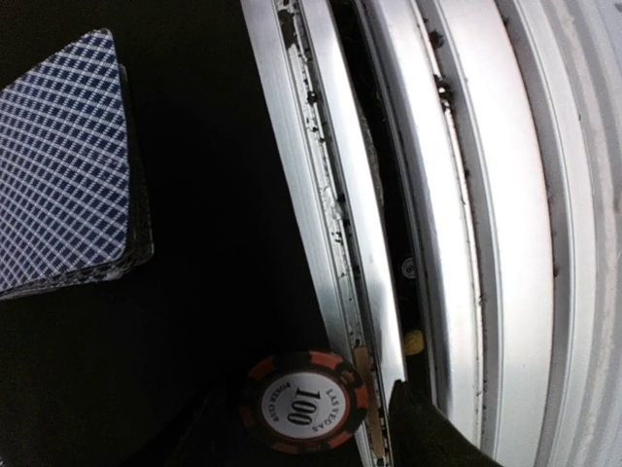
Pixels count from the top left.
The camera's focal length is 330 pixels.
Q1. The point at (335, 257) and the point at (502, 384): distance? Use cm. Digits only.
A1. 7.1

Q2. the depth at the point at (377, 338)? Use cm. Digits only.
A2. 9.2

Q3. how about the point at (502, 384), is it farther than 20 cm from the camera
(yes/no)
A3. No

